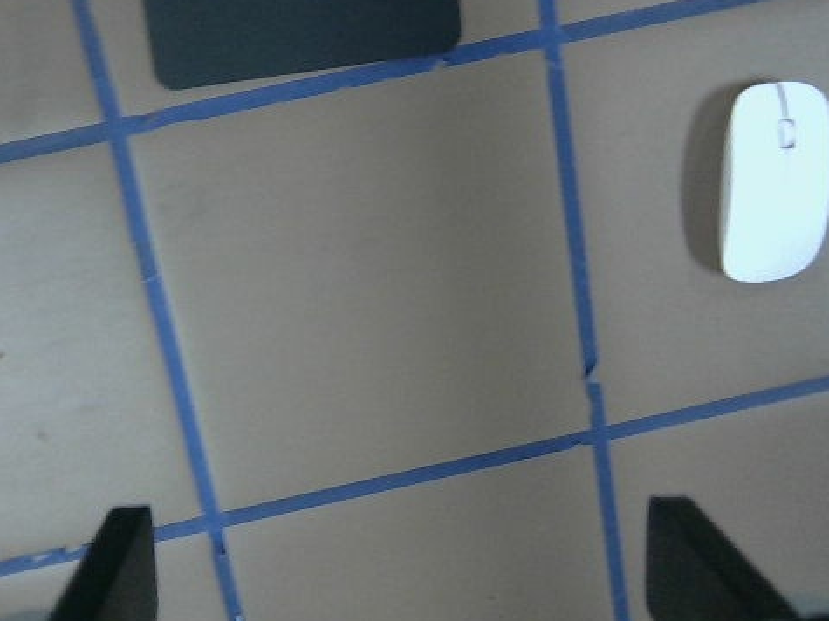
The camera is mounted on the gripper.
Needed: the hand-frame displacement taking the fingertips to the mouse. I need it in cm. Number only. Count left and down and forward as positive.
(-22.7, -7.4, 28.4)

